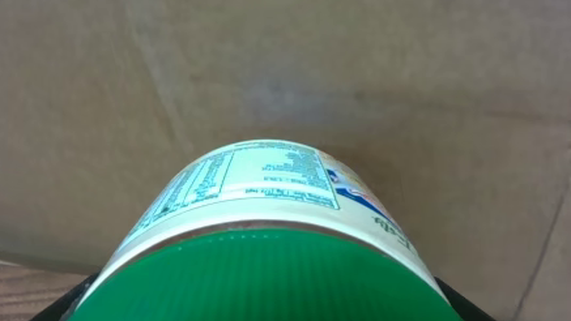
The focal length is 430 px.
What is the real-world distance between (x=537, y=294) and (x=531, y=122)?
0.324 ft

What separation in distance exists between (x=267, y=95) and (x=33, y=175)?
148mm

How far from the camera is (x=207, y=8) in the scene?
0.127 meters

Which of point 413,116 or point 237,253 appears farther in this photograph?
point 413,116

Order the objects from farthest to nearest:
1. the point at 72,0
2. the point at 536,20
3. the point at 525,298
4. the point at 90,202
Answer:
the point at 90,202 > the point at 525,298 > the point at 72,0 > the point at 536,20

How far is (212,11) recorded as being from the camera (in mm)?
128

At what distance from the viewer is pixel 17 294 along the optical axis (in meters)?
0.270

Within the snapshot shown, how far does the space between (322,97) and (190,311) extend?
9.8cm

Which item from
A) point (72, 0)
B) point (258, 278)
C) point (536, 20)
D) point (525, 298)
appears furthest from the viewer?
point (525, 298)

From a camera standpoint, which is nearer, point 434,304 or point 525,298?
point 434,304

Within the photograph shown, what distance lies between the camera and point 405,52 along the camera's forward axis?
0.409 feet

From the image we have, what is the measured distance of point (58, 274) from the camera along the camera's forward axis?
0.907 ft

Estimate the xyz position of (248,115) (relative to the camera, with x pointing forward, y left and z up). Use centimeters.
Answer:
(15.4, 1.3, 1.7)

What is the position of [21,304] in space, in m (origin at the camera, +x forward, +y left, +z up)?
(0.264, 0.167, -0.091)

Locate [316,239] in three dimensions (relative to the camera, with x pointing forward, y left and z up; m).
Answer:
(0.070, -0.005, -0.013)

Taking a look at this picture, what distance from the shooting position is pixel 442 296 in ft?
0.244

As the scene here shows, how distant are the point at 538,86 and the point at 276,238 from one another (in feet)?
0.322

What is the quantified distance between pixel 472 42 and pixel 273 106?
65mm

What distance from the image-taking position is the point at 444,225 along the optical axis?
0.570 ft

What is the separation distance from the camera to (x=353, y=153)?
0.157 m

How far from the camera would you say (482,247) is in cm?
17.8

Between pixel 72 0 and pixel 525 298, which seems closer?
pixel 72 0

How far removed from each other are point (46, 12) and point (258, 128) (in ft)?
0.276
